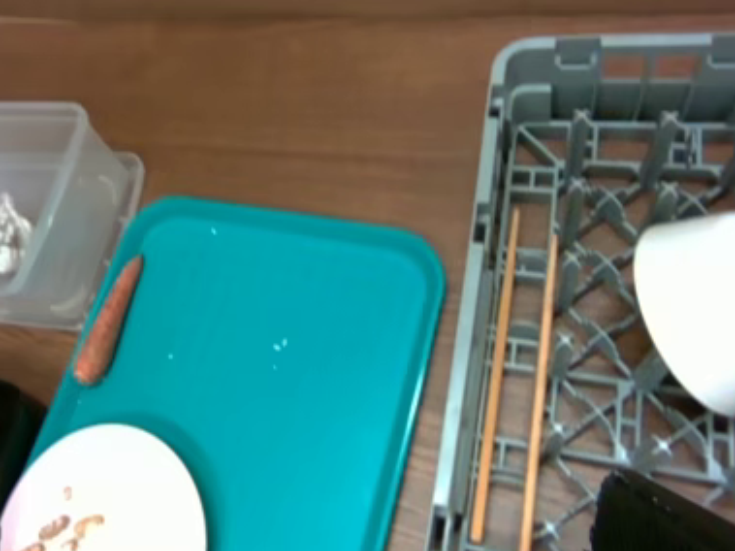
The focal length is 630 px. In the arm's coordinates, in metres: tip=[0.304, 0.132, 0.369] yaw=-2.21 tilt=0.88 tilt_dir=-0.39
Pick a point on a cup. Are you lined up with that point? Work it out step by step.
Cup: at (728, 290)
Going straight down, the gripper lands at: (441, 537)
Gap right in the picture ≈ 0.161 m
Gap up in the picture ≈ 0.119 m
Picture right, in the arm's axes = (cos(yaw), sin(yaw)) = (cos(-2.21), sin(-2.21)) = (-0.597, -0.803)
Picture up, in the arm's axes = (-sin(yaw), cos(yaw)) = (0.803, -0.597)
Move = gap right · picture right + gap up · picture up = 0.161 · (-0.597, -0.803) + 0.119 · (0.803, -0.597) = (-0.001, -0.200) m
New position = tip + move = (0.304, 0.132) + (-0.001, -0.200) = (0.303, -0.068) m
Distance to move = √((-0.001)² + (-0.200)²) = 0.200 m
Lined up (within 0.02 m)? 0.200 ≥ 0.02, so no
